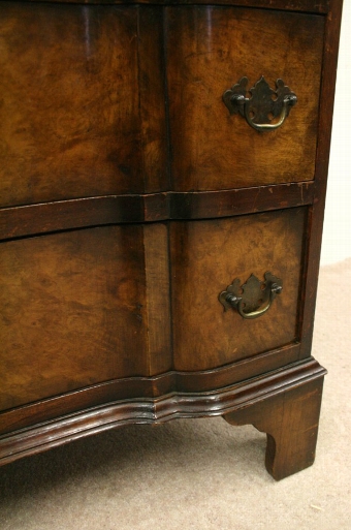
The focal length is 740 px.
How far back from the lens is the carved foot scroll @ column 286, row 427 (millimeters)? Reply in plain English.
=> The distance from the camera to the carved foot scroll @ column 286, row 427 is 1044mm.
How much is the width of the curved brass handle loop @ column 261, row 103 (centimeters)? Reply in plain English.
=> The estimated width of the curved brass handle loop @ column 261, row 103 is 8.2cm.
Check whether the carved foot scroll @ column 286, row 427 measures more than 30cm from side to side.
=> No.
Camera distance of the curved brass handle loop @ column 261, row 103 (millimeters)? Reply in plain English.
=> The curved brass handle loop @ column 261, row 103 has a depth from the camera of 858mm.
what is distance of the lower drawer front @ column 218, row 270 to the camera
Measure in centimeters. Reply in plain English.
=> The lower drawer front @ column 218, row 270 is at a depth of 90.9cm.
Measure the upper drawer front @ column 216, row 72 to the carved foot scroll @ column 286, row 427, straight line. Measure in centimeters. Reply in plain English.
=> The vector from the upper drawer front @ column 216, row 72 to the carved foot scroll @ column 286, row 427 has a length of 50.5cm.
